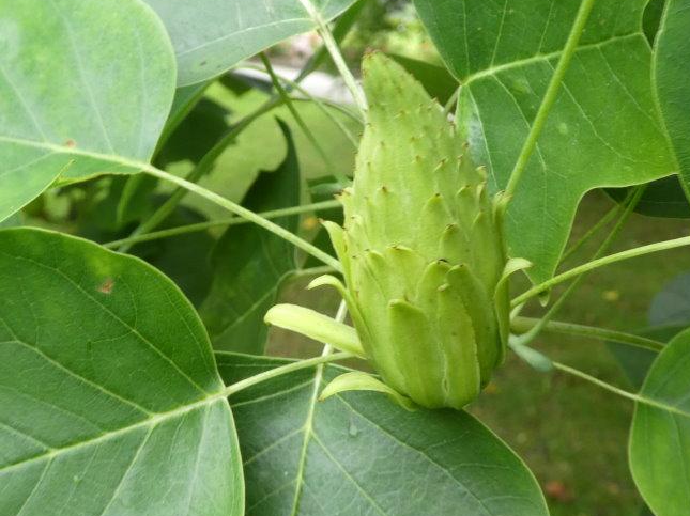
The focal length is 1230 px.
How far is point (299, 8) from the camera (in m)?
0.259
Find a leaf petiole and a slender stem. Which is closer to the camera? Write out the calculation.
Leaf petiole: pixel (610, 261), depth ≈ 21.1 cm
Slender stem: pixel (217, 222), depth ≈ 27.0 cm
Compare the depths: 21.1 < 27.0
Closer: leaf petiole
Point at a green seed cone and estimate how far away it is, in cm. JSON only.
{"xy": [424, 249], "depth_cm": 19.6}
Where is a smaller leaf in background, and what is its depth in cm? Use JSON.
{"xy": [253, 262], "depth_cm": 30.8}
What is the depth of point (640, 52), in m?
0.227
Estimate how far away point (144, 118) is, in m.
0.241
